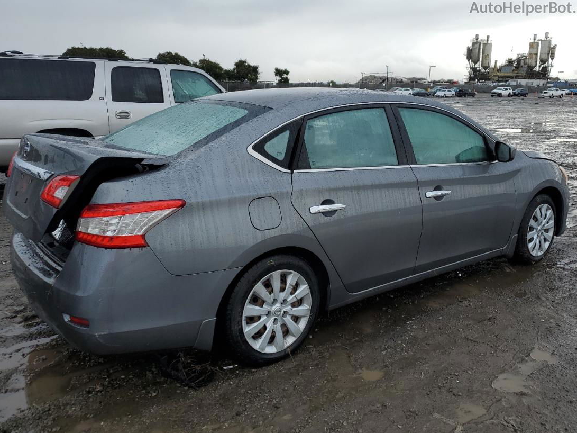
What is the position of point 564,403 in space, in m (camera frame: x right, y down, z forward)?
(1.49, 1.01, 2.78)

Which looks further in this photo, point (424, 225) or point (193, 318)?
point (424, 225)

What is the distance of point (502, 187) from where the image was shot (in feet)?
14.0

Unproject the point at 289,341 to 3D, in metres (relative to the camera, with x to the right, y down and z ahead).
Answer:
(0.01, 0.77, 3.21)

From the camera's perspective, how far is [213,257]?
272cm

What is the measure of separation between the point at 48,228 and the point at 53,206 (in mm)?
124

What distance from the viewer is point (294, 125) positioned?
3.17 m

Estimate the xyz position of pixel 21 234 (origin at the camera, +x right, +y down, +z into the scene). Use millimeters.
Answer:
(-1645, 113, 3266)

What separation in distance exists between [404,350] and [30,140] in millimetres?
2685

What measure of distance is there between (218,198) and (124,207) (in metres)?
0.48

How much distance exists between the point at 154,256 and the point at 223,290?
1.44 feet

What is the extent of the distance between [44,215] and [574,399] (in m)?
2.99

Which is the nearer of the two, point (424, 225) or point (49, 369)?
point (49, 369)

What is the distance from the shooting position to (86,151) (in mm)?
2835

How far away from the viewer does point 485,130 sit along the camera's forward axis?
4336 millimetres

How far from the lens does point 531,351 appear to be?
11.0 feet

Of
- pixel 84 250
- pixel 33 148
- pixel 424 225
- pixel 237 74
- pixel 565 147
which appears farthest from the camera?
pixel 237 74

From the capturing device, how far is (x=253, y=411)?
8.98 ft

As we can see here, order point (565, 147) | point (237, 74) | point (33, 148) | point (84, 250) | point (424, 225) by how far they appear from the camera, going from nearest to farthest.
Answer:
point (84, 250)
point (33, 148)
point (424, 225)
point (565, 147)
point (237, 74)

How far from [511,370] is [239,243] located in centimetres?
181

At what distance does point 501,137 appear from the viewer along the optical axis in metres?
16.0

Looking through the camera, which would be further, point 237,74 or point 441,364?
point 237,74

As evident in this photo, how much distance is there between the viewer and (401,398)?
9.29ft
